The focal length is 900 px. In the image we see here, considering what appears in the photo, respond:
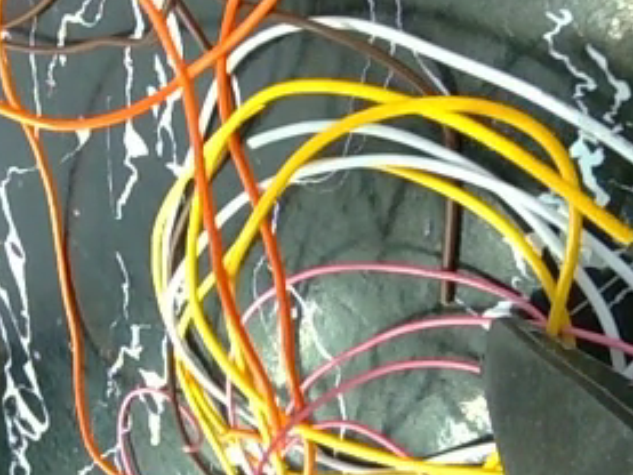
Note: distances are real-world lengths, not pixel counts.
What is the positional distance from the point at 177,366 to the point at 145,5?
8.7cm

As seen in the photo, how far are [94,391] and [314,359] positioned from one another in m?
0.101

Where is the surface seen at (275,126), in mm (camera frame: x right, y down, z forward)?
(-8, -22, 175)

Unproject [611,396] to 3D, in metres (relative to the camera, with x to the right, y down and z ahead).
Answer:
(0.034, 0.018, 0.106)

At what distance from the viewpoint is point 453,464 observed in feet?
0.561

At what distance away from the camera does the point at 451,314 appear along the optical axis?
162 millimetres

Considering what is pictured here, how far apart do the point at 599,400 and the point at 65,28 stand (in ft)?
0.517

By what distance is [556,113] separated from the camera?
0.132m

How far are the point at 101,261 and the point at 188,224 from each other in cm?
4.8

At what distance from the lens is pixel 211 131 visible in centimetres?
18.6

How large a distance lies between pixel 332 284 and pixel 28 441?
182mm

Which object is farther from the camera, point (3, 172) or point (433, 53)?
point (3, 172)

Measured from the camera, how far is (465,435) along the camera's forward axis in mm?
170

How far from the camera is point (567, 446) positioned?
0.364 ft

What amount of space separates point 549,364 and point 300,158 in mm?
58

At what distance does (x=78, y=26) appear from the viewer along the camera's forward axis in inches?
8.15

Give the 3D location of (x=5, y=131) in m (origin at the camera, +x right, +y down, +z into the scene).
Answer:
(-0.089, -0.030, 0.249)

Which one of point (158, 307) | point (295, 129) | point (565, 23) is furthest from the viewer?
point (158, 307)

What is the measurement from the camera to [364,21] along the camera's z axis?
15.0cm

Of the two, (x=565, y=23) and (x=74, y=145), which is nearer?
(x=565, y=23)

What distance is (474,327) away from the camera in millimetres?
159

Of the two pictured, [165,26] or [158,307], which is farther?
[158,307]

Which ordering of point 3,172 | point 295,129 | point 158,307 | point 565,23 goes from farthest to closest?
1. point 3,172
2. point 158,307
3. point 295,129
4. point 565,23
